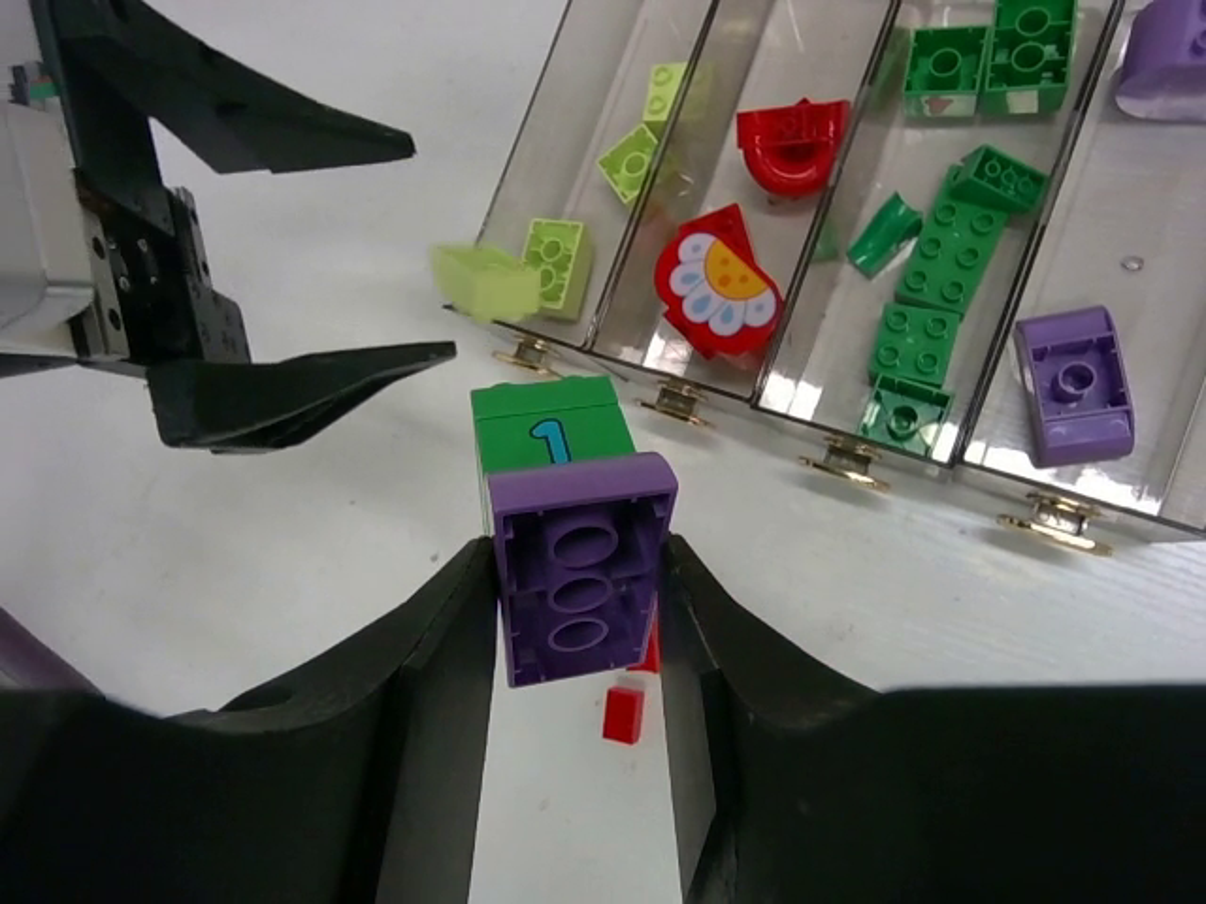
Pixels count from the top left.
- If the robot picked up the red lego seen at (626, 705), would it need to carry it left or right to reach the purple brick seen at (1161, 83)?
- Right
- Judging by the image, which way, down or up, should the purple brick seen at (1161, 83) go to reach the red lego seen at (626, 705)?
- Down
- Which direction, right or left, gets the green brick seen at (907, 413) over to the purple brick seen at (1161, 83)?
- Right
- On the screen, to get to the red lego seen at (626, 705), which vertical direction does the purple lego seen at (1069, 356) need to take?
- Down
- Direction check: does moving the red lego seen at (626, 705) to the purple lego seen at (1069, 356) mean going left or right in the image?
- Right
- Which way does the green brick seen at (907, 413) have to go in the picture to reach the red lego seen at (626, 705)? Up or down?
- Down
